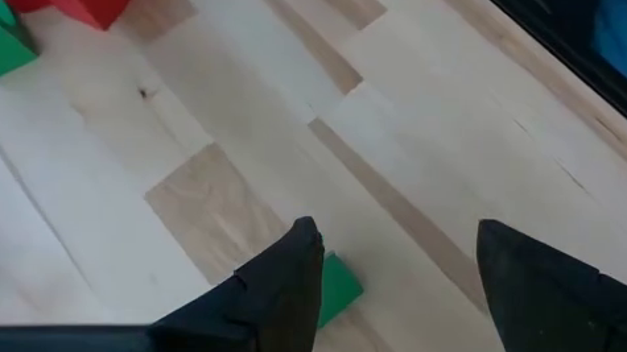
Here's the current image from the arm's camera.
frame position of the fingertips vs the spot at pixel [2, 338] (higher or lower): Higher.
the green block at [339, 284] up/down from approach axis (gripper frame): Down 6cm.
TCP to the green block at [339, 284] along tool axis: 7cm.
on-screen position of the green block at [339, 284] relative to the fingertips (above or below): Below.
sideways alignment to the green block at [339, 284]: Left 2cm.
